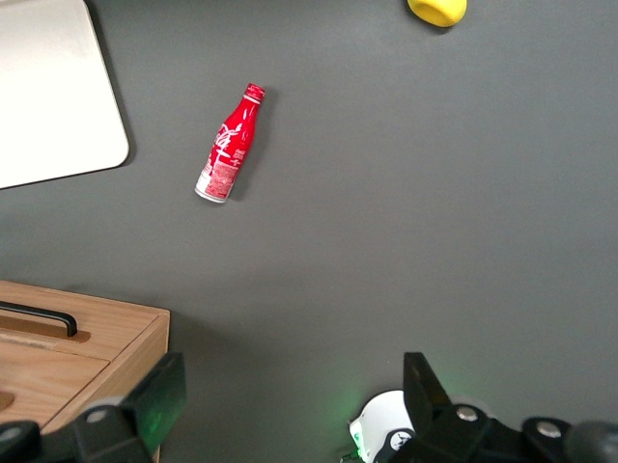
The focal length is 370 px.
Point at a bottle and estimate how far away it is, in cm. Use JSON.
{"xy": [235, 137], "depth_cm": 55.0}
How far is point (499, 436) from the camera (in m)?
0.09
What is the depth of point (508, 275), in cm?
64.0
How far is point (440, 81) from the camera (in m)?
0.57
